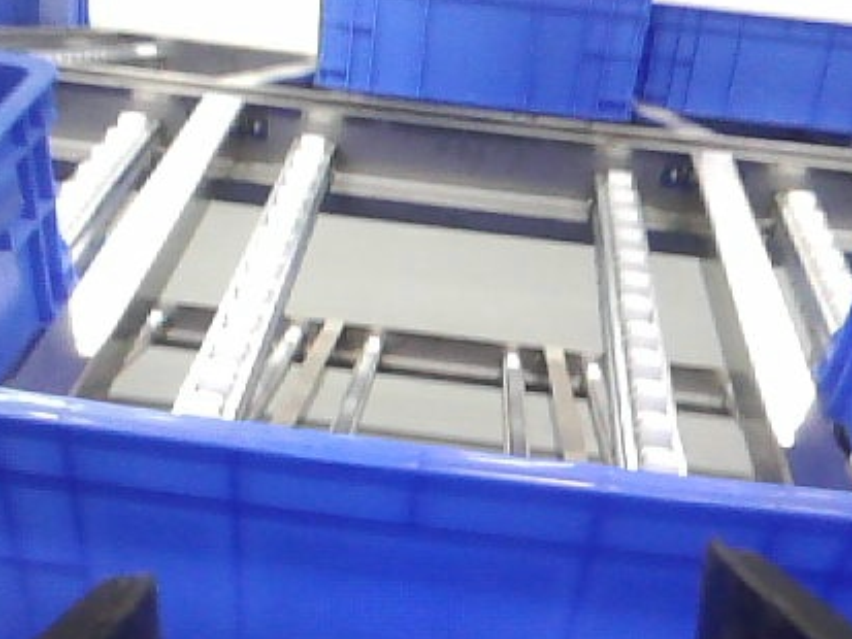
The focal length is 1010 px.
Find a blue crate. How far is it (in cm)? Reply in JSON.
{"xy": [489, 42], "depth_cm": 133.0}
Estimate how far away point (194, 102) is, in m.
1.003
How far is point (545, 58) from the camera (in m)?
1.335
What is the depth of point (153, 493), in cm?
39.4
